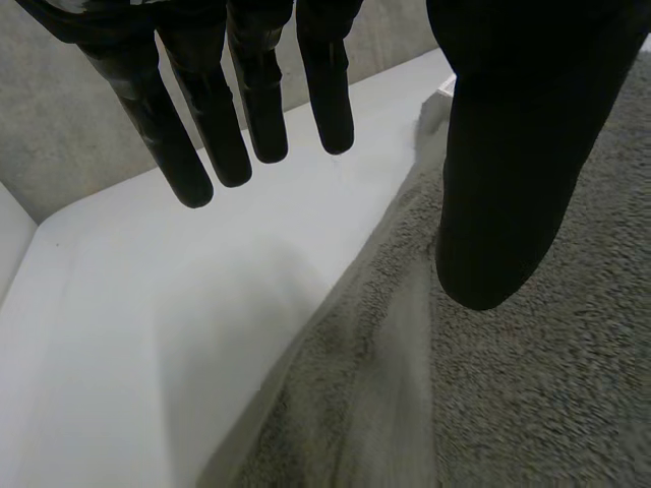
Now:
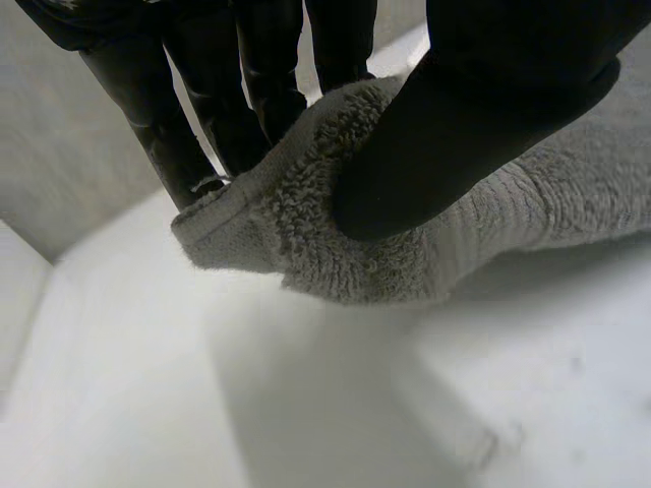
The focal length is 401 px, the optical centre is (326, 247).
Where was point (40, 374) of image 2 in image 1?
[17, 339]
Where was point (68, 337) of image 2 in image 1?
[51, 304]
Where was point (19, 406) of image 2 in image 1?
out of view
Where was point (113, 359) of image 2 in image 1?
[101, 335]
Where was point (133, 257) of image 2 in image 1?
[129, 231]
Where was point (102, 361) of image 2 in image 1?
[88, 336]
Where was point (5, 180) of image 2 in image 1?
[1, 128]
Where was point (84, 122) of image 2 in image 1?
[96, 82]
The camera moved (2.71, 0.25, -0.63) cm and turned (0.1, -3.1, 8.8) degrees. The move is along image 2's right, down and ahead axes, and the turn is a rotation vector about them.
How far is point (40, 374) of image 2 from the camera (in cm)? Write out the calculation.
In image 1: (17, 339)
Lens distortion: small
Without the rotation = (17, 339) rotated by (-0.1, 3.1, -8.8) degrees = (67, 379)
Parallax in x = 67 − 40 = 27 px
Pixels from centre = 67 − 326 = -259 px
Depth = (focal length × move right − pixels from centre × move ahead) ÷ parallax = (401 × 2.71 − (-259) × (-0.63)) ÷ 27 = (1086.71 − 163.17) ÷ 27 = 923.54 ÷ 27 = 34.2 cm
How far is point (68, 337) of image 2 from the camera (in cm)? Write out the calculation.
In image 1: (51, 304)
Lens distortion: small
Without the rotation = (51, 304) rotated by (-0.1, 3.1, -8.8) degrees = (93, 341)
Parallax in x = 93 − 68 = 25 px
Pixels from centre = 93 − 326 = -233 px
Depth = (focal length × move right − pixels from centre × move ahead) ÷ parallax = (401 × 2.71 − (-233) × (-0.63)) ÷ 25 = (1086.71 − 146.79) ÷ 25 = 939.92 ÷ 25 = 37.6 cm
